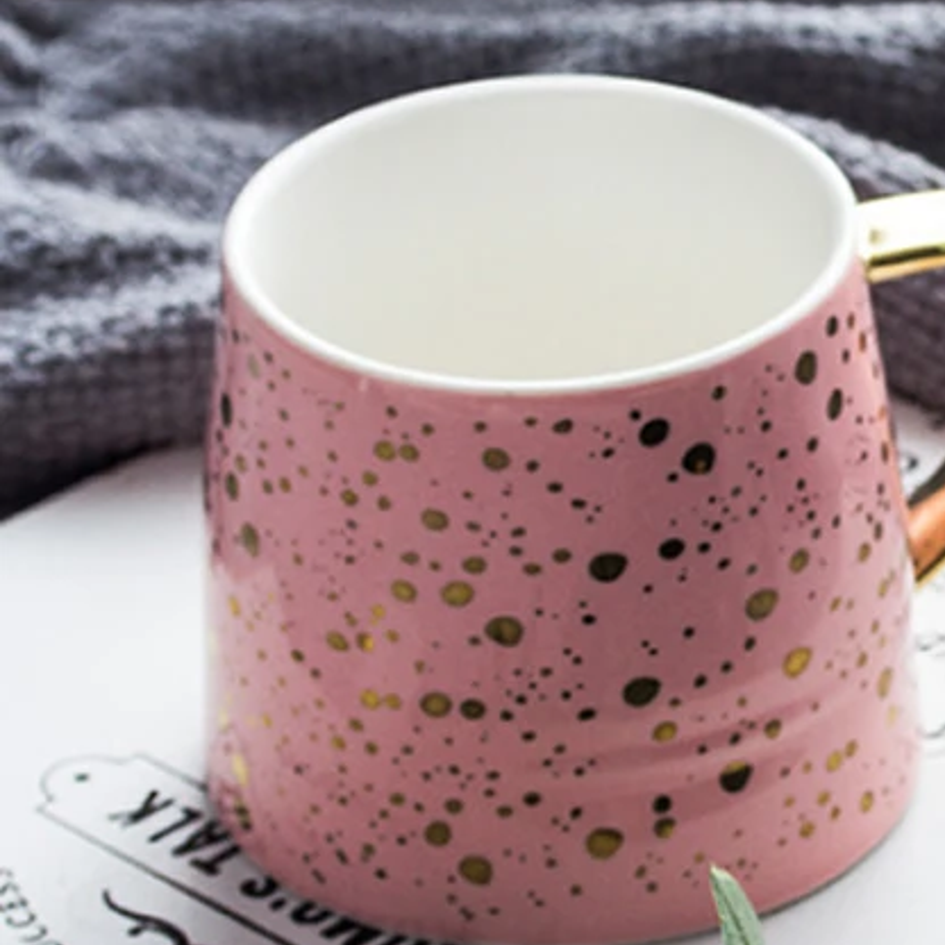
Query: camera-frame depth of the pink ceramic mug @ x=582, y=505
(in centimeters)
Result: Approximately 70.0 centimeters.
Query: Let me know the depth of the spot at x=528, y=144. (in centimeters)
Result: Approximately 77.3 centimeters.
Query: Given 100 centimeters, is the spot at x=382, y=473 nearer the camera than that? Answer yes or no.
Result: Yes.
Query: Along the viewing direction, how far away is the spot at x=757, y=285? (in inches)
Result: Approximately 30.5 inches.
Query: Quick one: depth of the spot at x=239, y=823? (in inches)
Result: Approximately 29.8 inches.
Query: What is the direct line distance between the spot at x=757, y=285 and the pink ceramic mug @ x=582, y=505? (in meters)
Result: Approximately 0.083 meters.
